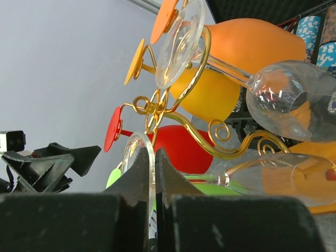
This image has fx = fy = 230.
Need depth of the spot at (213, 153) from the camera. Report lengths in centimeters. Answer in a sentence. Along the camera's viewing axis, the spot at (213, 153) is 27.3 cm out.
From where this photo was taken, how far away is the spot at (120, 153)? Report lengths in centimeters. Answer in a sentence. The spot at (120, 153) appears at a camera distance of 83.5 cm.
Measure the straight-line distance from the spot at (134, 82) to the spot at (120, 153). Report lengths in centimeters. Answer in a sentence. Measured in 3D, the distance from the spot at (134, 82) to the spot at (120, 153) is 26.8 cm.
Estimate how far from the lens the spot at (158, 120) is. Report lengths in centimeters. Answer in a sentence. The z-distance from the camera to the spot at (158, 120) is 25.2 cm.
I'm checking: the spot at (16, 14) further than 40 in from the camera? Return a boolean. False
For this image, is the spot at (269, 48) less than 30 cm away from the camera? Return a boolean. True
